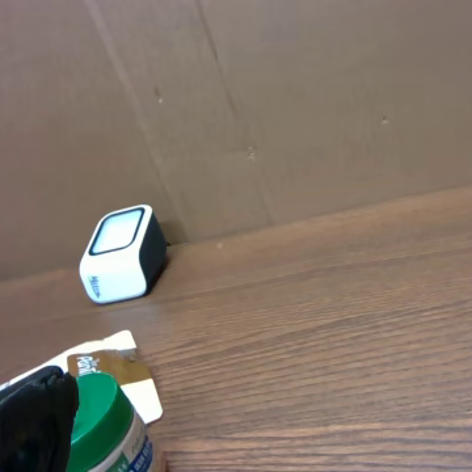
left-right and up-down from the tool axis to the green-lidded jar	Left: 0.112m, down: 0.148m
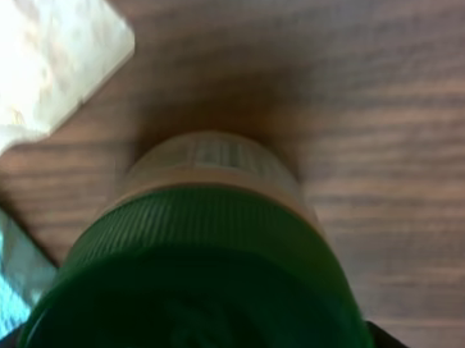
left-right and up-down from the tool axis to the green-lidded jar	Left: 0.002m, up: 0.025m
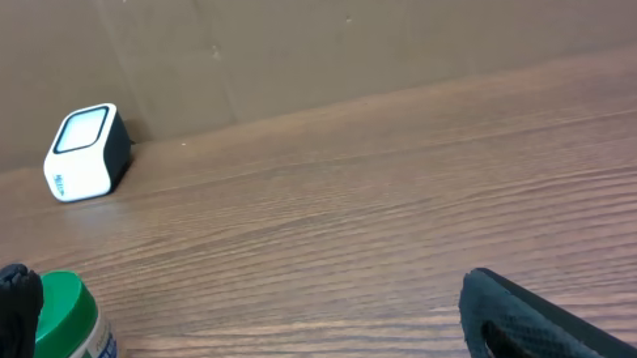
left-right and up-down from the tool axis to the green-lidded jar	Left: 0.112m, down: 0.148m
